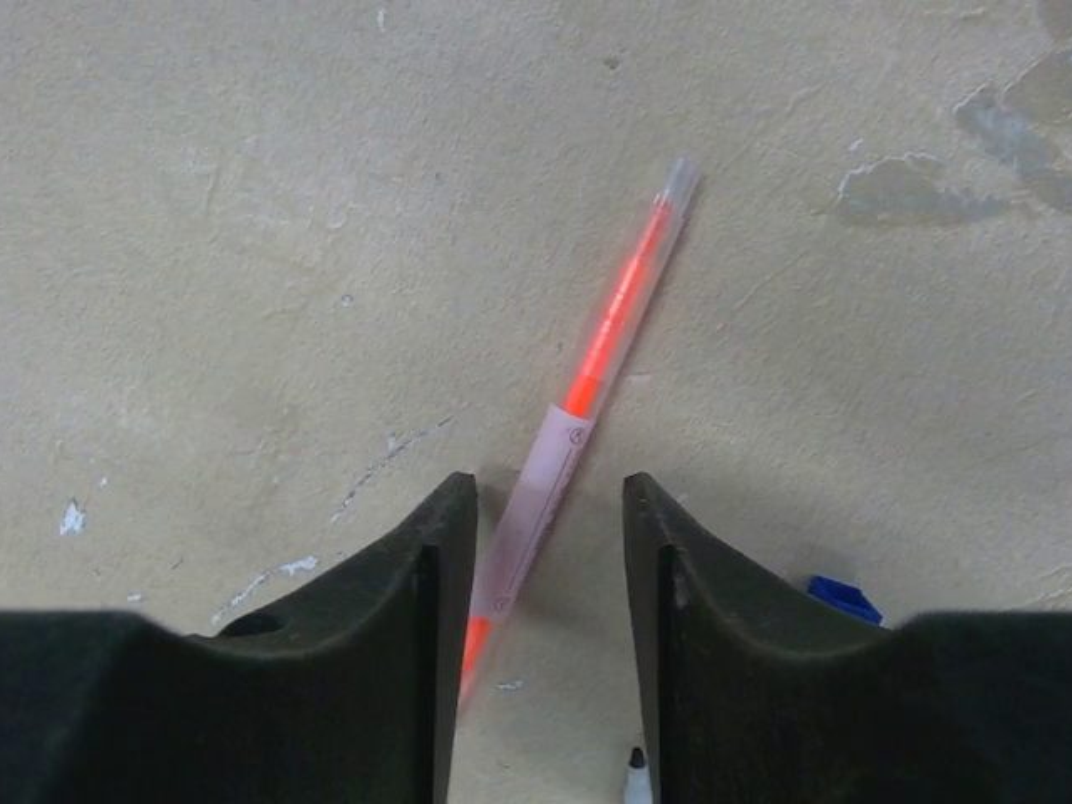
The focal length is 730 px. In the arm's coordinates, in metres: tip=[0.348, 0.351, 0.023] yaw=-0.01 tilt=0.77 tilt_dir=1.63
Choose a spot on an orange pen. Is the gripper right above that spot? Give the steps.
Orange pen: pixel (570, 419)
Where the gripper would land: (551, 480)
Gap right in the image ≈ 0.004 m
Gap up in the image ≈ 0.014 m
Image right, in the arm's axes = (cos(yaw), sin(yaw)) = (cos(-0.01), sin(-0.01)) = (1.000, -0.010)
Image up, in the arm's axes = (-sin(yaw), cos(yaw)) = (0.010, 1.000)
Move = gap right × image right + gap up × image up = 0.004 × (1.000, -0.010) + 0.014 × (0.010, 1.000) = (0.004, 0.014) m
New position = tip + move = (0.348, 0.351) + (0.004, 0.014) = (0.352, 0.365) m
Distance to move = √(0.004² + 0.014²) = 0.015 m
Lined up (within 0.02 m)? 0.015 < 0.02, so yes
